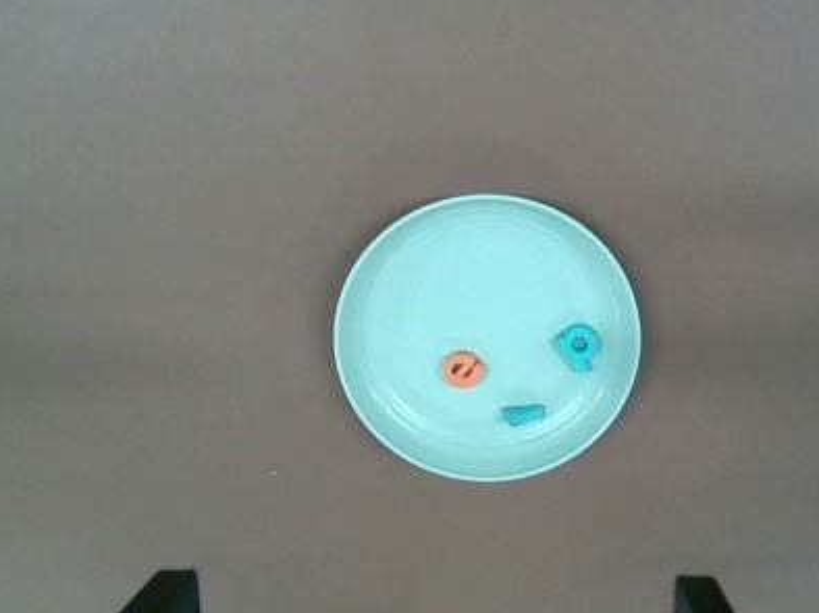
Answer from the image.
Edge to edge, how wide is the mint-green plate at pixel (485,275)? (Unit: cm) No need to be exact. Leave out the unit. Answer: 20
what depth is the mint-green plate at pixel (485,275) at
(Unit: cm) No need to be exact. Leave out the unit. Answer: 53
